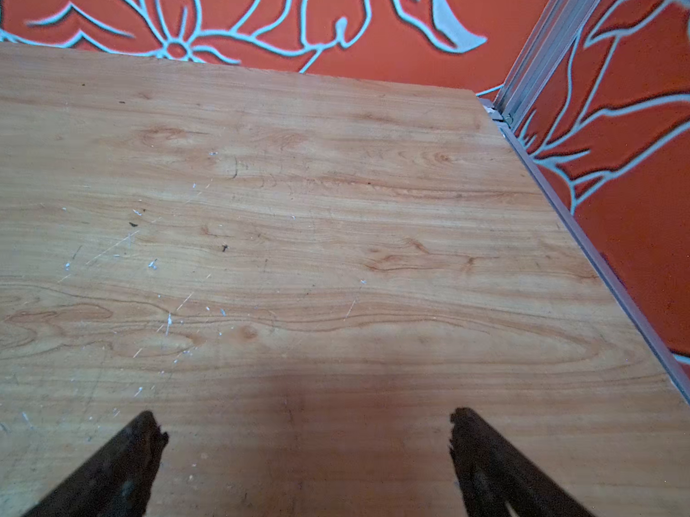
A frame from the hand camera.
- Say the depth of pixel (471,349).
A. 58.2 cm B. 20.2 cm C. 11.9 cm D. 34.3 cm
- B
- Estimate the camera's range to pixel (120,422).
A. 6.8 cm B. 13.6 cm C. 3.3 cm
- B
- Please determine how far apart pixel (494,508) and pixel (312,370) are.
A. 10.3 cm B. 18.1 cm C. 5.9 cm
- A
